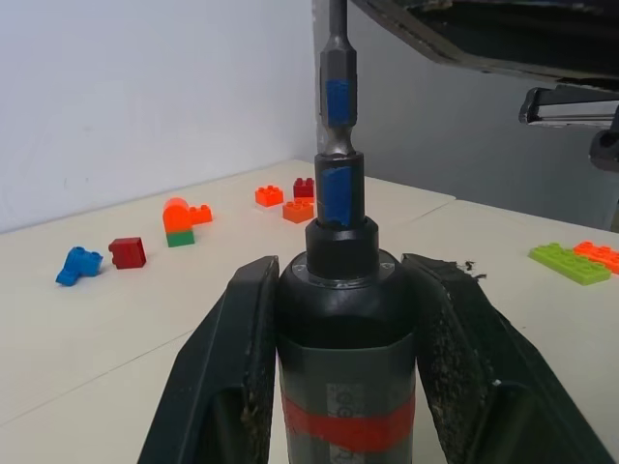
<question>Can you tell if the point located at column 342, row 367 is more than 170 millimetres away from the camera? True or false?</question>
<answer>false</answer>
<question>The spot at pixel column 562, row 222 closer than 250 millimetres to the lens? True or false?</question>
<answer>false</answer>
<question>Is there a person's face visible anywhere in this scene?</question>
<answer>No, there is no face in view.</answer>
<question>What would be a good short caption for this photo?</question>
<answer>A gripper at work above a table of scattered toy bricks.</answer>
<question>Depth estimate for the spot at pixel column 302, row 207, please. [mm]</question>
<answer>528 millimetres</answer>
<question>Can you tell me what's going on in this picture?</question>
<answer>A dark gripper holds a cylindrical object with a red band, topped by a dark metal shaft with blue patches, over a pale table scattered with colorful toy bricks.</answer>
